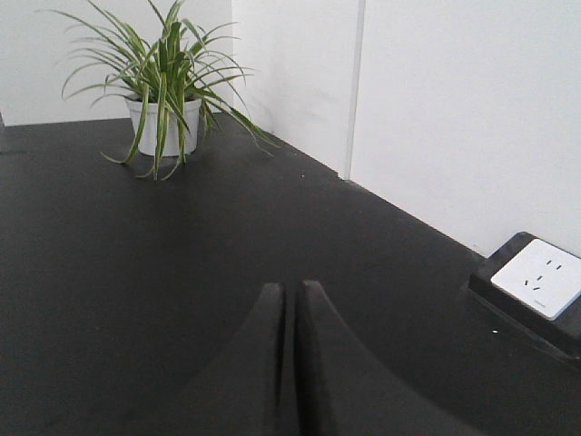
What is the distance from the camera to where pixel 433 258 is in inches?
27.09

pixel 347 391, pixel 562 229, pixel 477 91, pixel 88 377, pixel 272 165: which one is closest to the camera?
pixel 347 391

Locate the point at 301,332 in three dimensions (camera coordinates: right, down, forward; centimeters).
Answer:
(0.2, 2.9, 10.1)

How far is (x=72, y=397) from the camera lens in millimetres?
415

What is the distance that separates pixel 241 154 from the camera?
3.623ft

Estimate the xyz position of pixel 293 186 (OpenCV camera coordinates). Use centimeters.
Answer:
(0.6, -3.3, 92.4)

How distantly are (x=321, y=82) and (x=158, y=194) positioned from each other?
0.445 m

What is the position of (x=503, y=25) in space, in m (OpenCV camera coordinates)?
(0.278, -0.232, 0.596)

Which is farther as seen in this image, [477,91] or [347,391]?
[477,91]

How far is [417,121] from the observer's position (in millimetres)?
774

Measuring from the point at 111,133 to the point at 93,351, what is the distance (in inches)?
35.12

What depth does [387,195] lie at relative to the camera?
2.890ft

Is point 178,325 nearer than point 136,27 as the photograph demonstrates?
Yes

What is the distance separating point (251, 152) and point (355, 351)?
106.2 cm

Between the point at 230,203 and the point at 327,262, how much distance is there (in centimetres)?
25.8

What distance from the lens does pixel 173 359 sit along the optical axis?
0.465 metres

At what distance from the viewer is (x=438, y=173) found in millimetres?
751

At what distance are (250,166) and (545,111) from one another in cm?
61.8

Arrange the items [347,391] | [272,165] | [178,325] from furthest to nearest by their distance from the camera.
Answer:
[272,165]
[178,325]
[347,391]

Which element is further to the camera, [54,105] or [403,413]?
[54,105]

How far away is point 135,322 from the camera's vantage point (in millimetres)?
515

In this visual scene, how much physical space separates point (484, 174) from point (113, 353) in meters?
0.546

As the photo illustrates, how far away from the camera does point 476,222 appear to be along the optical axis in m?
0.699
